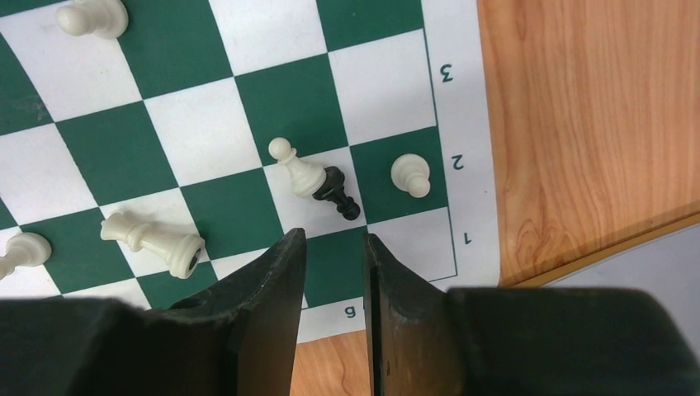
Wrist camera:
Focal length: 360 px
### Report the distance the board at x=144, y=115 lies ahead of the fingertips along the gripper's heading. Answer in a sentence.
In the gripper's forward direction, the gap from the tips to the board at x=144, y=115 measures 3.1 cm.

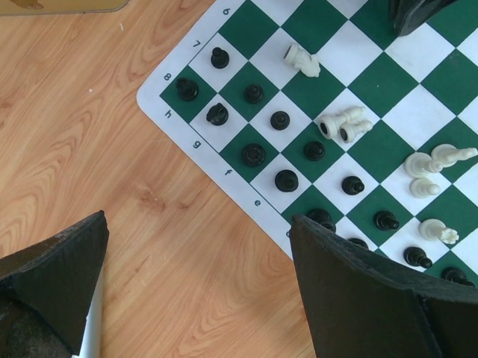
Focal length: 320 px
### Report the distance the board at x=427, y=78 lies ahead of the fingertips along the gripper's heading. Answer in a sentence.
In the gripper's forward direction, the gap from the tips to the board at x=427, y=78 measures 13.8 cm.

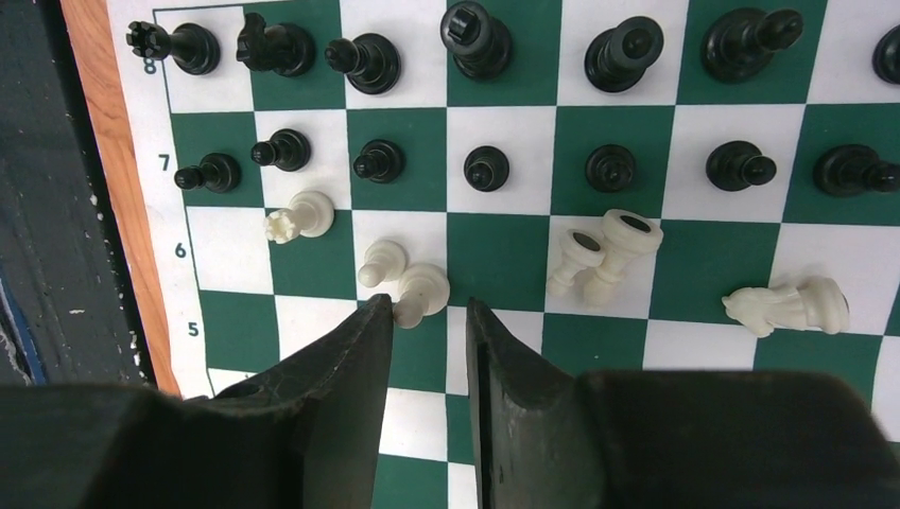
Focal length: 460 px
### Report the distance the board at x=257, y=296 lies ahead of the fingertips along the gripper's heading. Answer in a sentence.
In the gripper's forward direction, the gap from the tips to the board at x=257, y=296 measures 2.7 cm.

